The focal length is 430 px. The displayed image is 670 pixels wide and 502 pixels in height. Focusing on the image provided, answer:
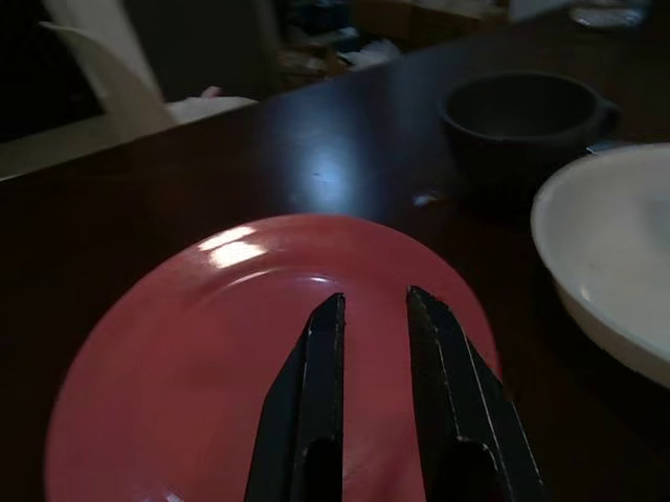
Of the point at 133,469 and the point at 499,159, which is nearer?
the point at 133,469

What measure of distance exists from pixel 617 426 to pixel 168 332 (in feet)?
0.713

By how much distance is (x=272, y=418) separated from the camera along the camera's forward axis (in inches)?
2.75

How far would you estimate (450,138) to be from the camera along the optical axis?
0.268 m

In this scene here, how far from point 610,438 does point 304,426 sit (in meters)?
0.164

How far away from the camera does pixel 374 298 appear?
0.237 m

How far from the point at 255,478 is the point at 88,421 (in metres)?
0.170

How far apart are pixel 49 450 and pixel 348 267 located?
0.547 feet

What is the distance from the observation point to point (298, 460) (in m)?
0.063

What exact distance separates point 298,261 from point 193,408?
0.335 ft

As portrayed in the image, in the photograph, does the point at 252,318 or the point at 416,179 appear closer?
the point at 252,318

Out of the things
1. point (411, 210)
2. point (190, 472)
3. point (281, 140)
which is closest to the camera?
point (190, 472)

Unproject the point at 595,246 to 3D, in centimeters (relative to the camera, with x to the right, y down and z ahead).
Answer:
(14.5, -0.1, 23.5)

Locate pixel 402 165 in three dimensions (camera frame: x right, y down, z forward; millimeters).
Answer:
(54, -68, 351)

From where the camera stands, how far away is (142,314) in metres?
0.234

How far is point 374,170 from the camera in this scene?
349mm

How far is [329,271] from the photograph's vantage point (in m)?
0.256

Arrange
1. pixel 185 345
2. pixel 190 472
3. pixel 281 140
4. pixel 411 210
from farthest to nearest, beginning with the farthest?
pixel 281 140, pixel 411 210, pixel 185 345, pixel 190 472

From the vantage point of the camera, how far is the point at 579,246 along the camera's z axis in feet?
0.764

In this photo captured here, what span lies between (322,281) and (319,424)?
0.612 feet

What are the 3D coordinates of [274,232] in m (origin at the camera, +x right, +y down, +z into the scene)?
(-0.039, -0.010, 0.267)

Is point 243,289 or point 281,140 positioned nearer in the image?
point 243,289

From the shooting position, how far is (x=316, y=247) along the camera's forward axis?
0.262m
